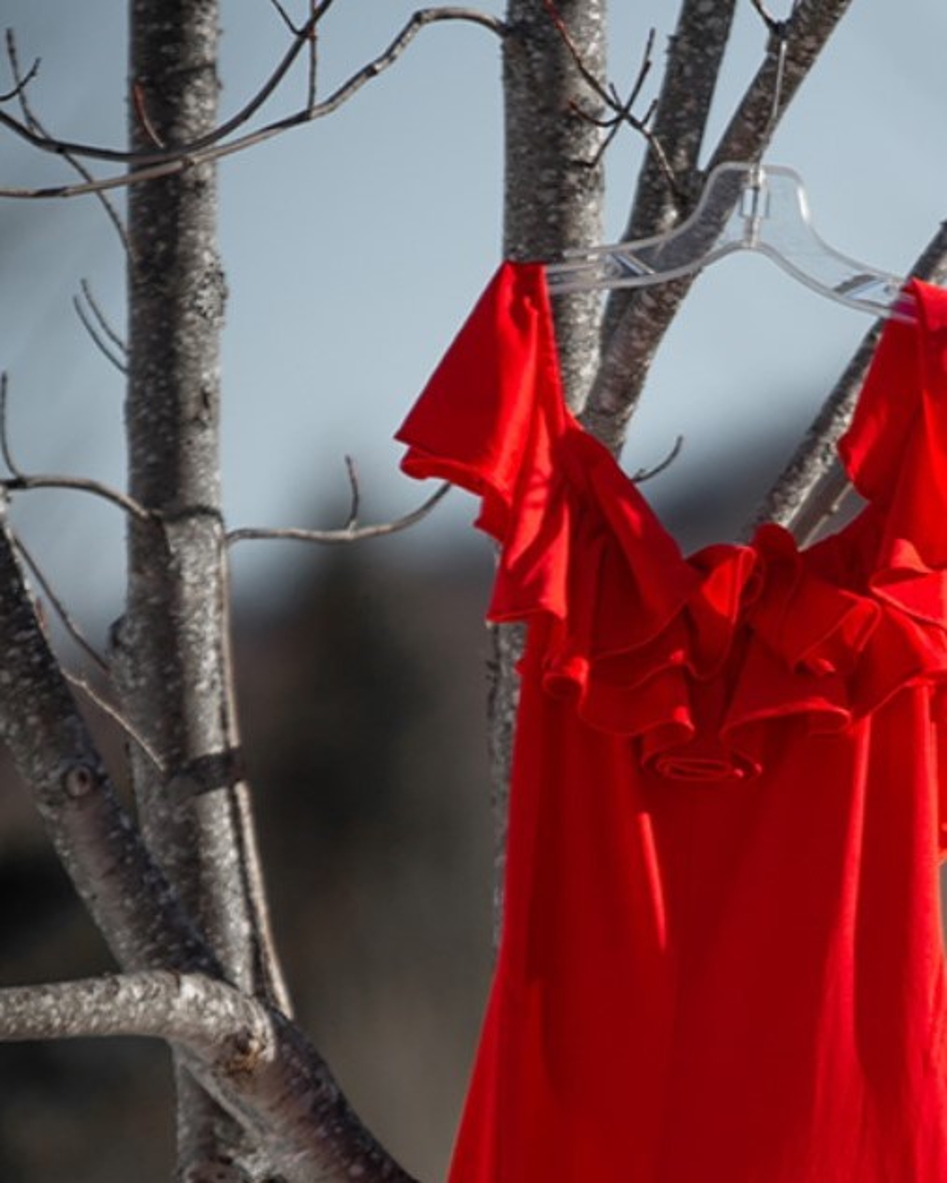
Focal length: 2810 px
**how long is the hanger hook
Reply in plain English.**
I'd put the hanger hook at 0.14 metres.

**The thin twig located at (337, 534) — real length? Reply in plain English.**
Looks like 0.25 metres.

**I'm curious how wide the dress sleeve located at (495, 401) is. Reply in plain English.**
That'd be about 0.12 metres.

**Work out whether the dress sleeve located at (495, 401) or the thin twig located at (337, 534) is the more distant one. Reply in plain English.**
Looks like the thin twig.

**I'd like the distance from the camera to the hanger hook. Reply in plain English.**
Its depth is about 2.64 metres.

